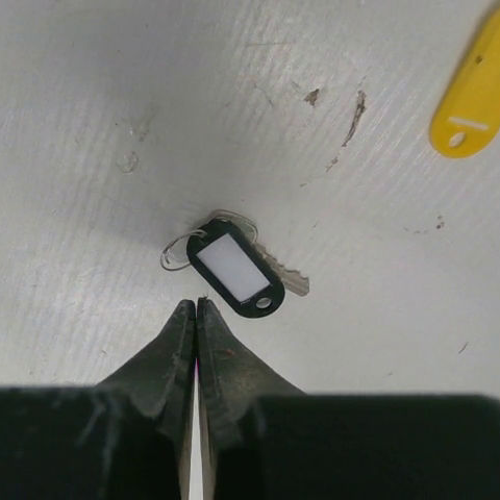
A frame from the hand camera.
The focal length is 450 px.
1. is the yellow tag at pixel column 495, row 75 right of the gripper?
yes
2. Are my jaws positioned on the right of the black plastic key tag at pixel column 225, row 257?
no
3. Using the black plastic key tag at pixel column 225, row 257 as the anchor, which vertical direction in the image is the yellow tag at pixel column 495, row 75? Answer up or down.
up
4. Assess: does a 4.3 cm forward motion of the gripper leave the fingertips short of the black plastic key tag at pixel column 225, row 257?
no
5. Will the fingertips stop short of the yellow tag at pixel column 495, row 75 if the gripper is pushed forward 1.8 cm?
yes
